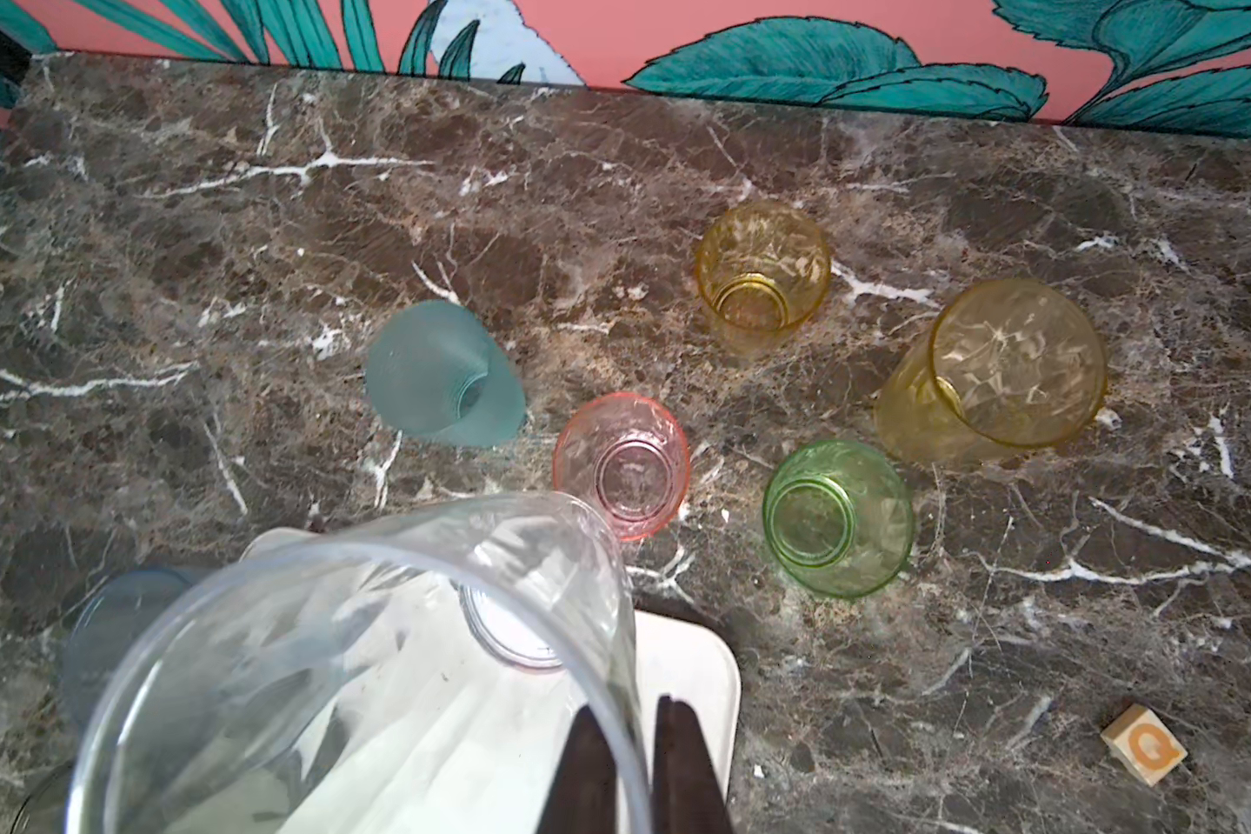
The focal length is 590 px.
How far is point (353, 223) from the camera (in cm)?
51.5
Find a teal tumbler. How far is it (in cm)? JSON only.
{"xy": [446, 391], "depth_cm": 35.0}
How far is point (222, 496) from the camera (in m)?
0.475
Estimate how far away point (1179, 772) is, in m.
0.363
